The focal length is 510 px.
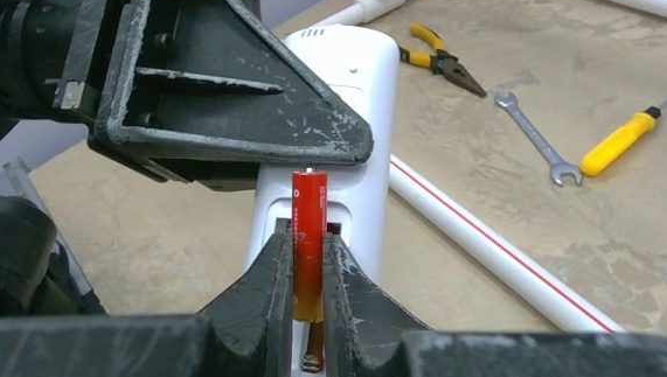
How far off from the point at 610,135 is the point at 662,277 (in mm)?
128

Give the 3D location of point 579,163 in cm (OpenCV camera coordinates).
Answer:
(20.7, -2.1, 43.2)

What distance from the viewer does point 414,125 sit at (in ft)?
1.676

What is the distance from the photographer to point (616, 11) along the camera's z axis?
583mm

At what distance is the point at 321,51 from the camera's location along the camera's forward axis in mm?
174

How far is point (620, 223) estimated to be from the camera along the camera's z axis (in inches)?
15.36

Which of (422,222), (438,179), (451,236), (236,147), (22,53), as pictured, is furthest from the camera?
(438,179)

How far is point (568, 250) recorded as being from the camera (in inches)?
15.07

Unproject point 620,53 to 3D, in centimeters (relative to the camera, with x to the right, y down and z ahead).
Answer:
(30.0, -14.2, 53.0)

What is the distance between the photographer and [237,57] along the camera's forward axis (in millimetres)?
170

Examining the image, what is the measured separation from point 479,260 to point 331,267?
0.290 meters

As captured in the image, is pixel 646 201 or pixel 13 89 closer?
pixel 13 89

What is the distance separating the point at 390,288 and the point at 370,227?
23.5 cm

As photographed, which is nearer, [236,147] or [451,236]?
[236,147]

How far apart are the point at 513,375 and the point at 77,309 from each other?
1.436 ft

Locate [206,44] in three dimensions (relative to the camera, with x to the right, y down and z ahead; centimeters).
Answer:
(-4.5, -5.0, 17.3)

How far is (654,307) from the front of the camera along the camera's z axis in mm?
342

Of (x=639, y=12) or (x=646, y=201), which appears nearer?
(x=646, y=201)

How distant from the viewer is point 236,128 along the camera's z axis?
163 mm

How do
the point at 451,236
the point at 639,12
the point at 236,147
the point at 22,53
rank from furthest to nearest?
the point at 639,12 > the point at 451,236 > the point at 22,53 > the point at 236,147

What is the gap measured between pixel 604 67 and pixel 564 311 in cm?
30.6

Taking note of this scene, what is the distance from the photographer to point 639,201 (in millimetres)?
401

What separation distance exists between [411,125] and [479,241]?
0.173m
